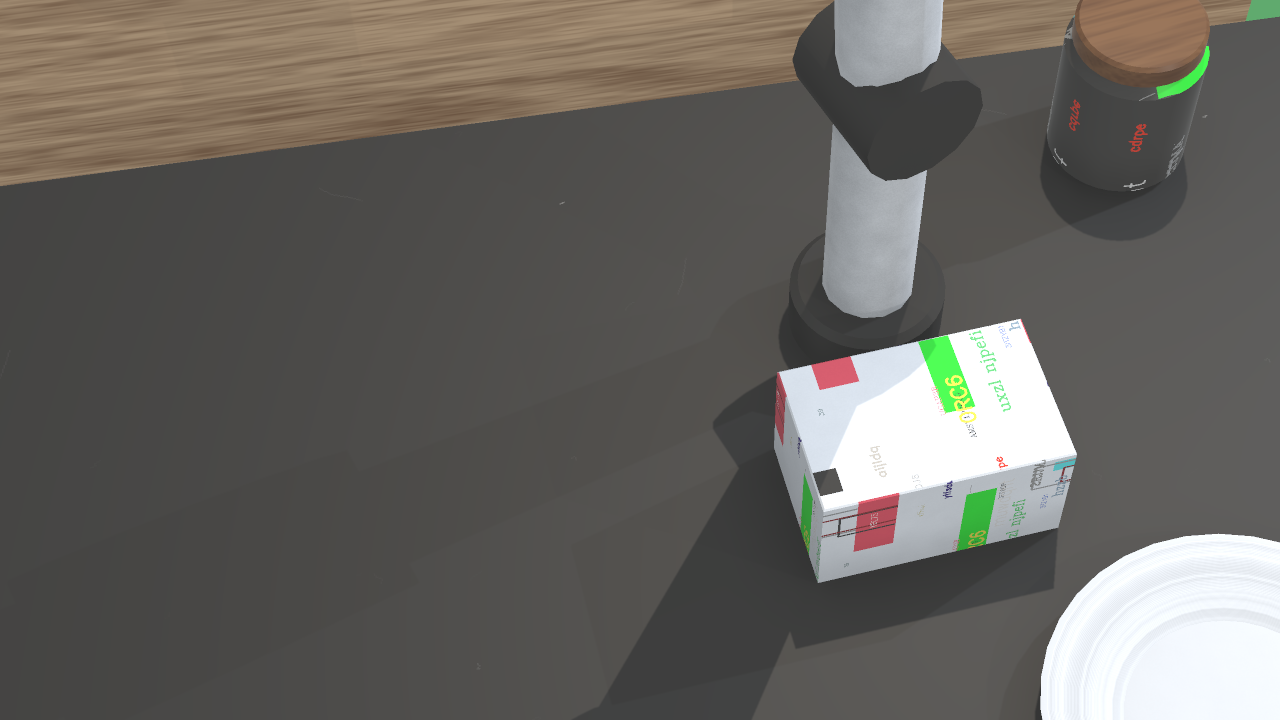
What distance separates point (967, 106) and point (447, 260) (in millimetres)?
327

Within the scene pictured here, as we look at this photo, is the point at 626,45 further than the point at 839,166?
Yes

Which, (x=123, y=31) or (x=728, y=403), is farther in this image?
(x=123, y=31)

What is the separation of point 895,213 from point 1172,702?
0.263 m

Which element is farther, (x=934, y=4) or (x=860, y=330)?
(x=860, y=330)

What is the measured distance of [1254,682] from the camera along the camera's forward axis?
1.050m

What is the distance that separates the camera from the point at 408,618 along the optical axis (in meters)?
1.086

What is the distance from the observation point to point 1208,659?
105.7 centimetres

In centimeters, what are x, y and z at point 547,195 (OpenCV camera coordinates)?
(-5.1, -9.0, 122.8)

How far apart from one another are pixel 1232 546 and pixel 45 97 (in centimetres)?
74.9

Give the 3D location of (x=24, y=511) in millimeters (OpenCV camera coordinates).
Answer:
(-309, 76, 1126)

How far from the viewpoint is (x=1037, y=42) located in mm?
1457

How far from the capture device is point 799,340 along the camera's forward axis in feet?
3.798

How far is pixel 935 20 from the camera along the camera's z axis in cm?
96.3

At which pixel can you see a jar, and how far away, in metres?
(1127, 90), 1.148 metres

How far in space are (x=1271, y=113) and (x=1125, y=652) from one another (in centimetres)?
35.5

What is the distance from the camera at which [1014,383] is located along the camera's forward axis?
42.00 inches

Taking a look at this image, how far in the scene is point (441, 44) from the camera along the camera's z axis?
4.510 ft
